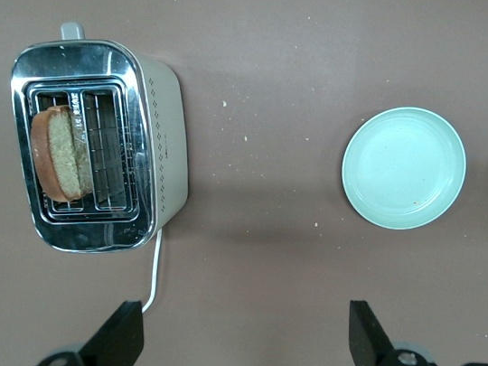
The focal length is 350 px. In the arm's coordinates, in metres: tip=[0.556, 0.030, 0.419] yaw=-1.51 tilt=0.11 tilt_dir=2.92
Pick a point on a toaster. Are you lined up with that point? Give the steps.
Toaster: at (120, 94)
Going straight down, the gripper lands at: (271, 162)
Offset right in the picture: about -0.163 m
Offset up in the picture: about 0.108 m
Picture right, in the arm's axes = (cos(yaw), sin(yaw)) = (cos(-1.51), sin(-1.51)) = (0.061, -0.998)
Picture up, in the arm's axes = (-sin(yaw), cos(yaw)) = (0.998, 0.061)
Move = offset right * picture right + offset up * picture up = -0.163 * (0.061, -0.998) + 0.108 * (0.998, 0.061) = (0.098, 0.169) m
New position = tip + move = (0.556, 0.030) + (0.098, 0.169) = (0.654, 0.199) m
Distance to move = sqrt(0.098^2 + 0.169^2) = 0.195 m
Lined up (within 0.02 m)? 0.195 >= 0.02, so no
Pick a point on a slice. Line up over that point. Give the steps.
Slice: at (59, 153)
Going straight down, the gripper lands at: (271, 162)
Offset right in the picture: about -0.220 m
Offset up in the picture: about 0.047 m
Picture right, in the arm's axes = (cos(yaw), sin(yaw)) = (cos(-1.51), sin(-1.51)) = (0.061, -0.998)
Picture up, in the arm's axes = (-sin(yaw), cos(yaw)) = (0.998, 0.061)
Move = offset right * picture right + offset up * picture up = -0.220 * (0.061, -0.998) + 0.047 * (0.998, 0.061) = (0.033, 0.222) m
New position = tip + move = (0.556, 0.030) + (0.033, 0.222) = (0.589, 0.252) m
Distance to move = sqrt(0.033^2 + 0.222^2) = 0.224 m
Already lined up (within 0.02 m)? 0.224 >= 0.02, so no
